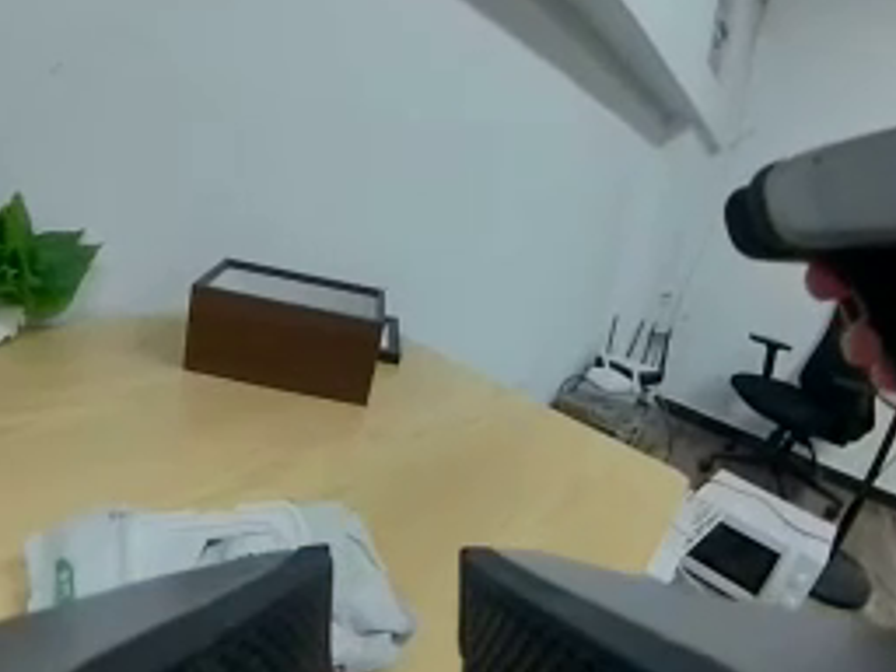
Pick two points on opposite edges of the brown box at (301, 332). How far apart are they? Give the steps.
Physical size ≈ 20.1 cm
Endpoints: (191, 310), (379, 349)
Apparent size = √((379 − 191)² + (349 − 310)²) = 192 px
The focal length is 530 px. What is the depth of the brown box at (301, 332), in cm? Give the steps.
Distance = focal length × physical size ÷ apparent size = 530 × 20.1 ÷ 192 = 55.5 cm
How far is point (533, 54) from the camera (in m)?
1.193
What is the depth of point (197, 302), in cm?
52.5
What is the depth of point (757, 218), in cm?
12.9
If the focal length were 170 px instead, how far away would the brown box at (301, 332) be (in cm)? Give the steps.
Distance = focal length × physical size ÷ apparent size = 170 × 20.1 ÷ 192 = 17.8 cm
